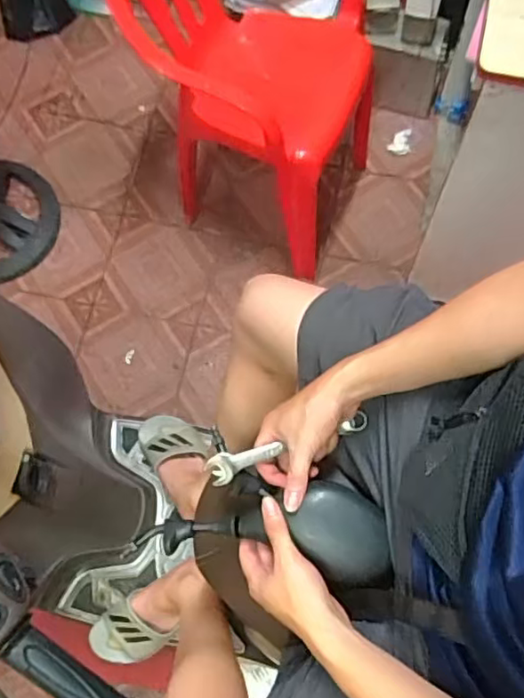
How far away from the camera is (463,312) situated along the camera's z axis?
1.693 ft

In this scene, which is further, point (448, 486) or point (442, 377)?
point (442, 377)

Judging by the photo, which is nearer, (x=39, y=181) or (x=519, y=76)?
(x=519, y=76)

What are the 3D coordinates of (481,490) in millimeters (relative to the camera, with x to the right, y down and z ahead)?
(163, 108, 428)

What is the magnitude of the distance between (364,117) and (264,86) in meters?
0.38

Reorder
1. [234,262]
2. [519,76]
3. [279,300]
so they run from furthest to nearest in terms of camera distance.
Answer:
1. [234,262]
2. [519,76]
3. [279,300]

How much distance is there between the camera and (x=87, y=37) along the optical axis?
7.202 ft

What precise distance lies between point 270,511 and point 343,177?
151.1 centimetres

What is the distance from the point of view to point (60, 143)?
6.266ft

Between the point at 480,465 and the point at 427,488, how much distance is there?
0.07 m

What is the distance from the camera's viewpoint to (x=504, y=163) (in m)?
1.19

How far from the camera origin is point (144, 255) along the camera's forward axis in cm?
182.2

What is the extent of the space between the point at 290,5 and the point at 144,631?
1.71m

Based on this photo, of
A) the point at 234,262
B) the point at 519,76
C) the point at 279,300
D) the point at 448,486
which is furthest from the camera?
the point at 234,262

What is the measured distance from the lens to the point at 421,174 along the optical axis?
74.40 inches

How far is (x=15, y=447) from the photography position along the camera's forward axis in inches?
31.57

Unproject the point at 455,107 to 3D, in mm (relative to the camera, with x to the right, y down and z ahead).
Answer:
(587, -693, 1938)

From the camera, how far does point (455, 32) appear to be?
1816 millimetres

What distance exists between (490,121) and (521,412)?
0.85 meters

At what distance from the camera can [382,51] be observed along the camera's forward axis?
1790 millimetres

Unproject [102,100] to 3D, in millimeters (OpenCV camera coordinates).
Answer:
(-491, -745, 2086)

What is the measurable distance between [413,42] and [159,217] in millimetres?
850

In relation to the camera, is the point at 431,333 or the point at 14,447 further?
the point at 14,447
